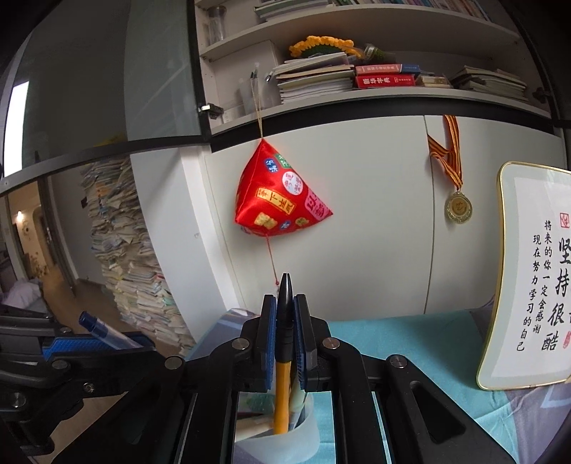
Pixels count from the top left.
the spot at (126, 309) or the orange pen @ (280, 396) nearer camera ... orange pen @ (280, 396)
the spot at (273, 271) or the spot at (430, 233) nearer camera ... spot at (430, 233)
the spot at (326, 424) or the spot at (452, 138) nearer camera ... spot at (326, 424)
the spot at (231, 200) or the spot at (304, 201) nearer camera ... spot at (304, 201)
